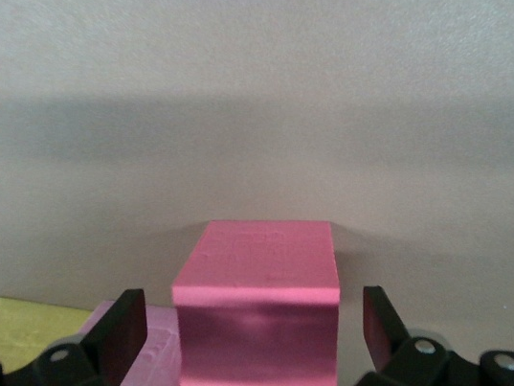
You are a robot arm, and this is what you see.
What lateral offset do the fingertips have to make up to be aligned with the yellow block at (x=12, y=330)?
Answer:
122 millimetres left.
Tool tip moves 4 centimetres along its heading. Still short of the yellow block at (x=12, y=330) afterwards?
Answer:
No.
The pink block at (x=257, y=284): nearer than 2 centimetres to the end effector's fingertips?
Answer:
No.
